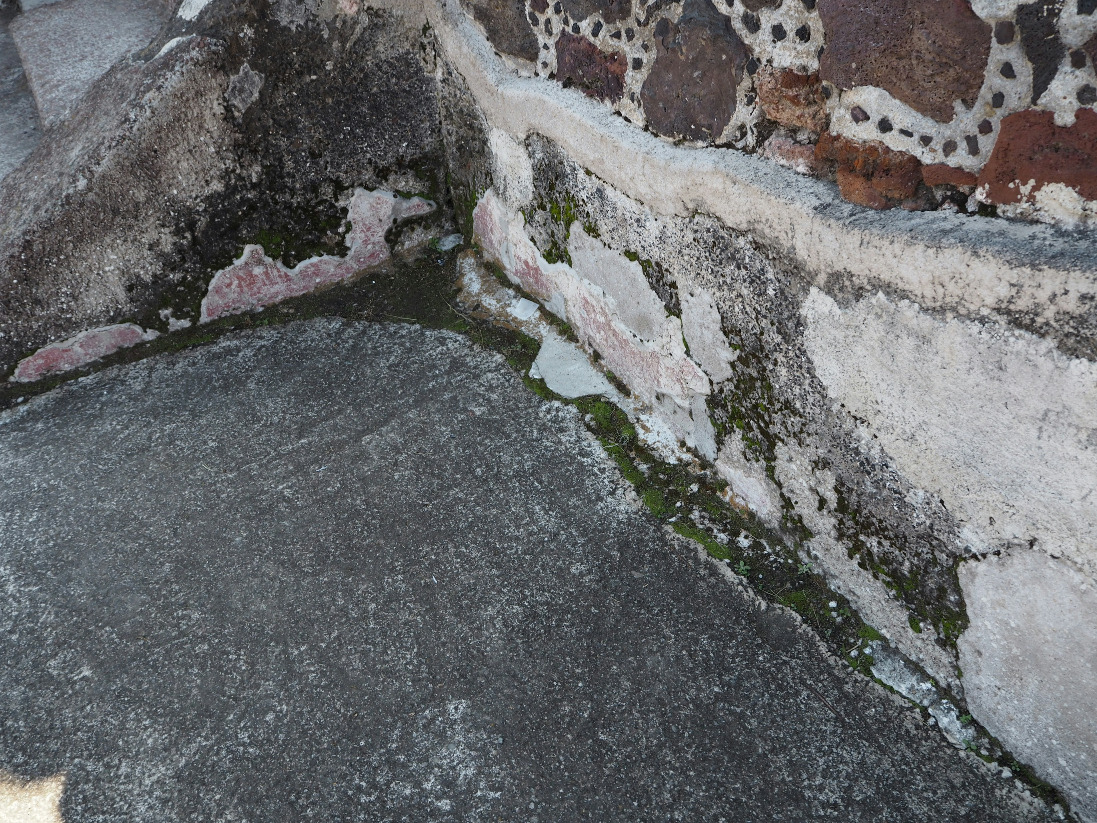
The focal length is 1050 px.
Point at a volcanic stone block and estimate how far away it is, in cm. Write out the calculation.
Pixel: (871, 171)
Opposite edges: (815, 146), (916, 192)
Size in the image = √((916 − 815)² + (192 − 146)²) = 111 px
Real size ≈ 17.2 cm
Distance from the camera = focal length × real size / size in the image = 1050 × 17.2 / 111 = 162.7 cm
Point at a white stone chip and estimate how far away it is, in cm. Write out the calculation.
Pixel: (568, 369)
Opposite edges: (541, 350), (609, 393)
Size in the image = √((609 − 541)² + (393 − 350)²) = 80 px
Real size ≈ 18.6 cm
Distance from the camera = focal length × real size / size in the image = 1050 × 18.6 / 80 = 244.1 cm
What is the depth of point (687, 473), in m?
2.171
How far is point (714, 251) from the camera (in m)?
1.911
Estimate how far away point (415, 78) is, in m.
2.686
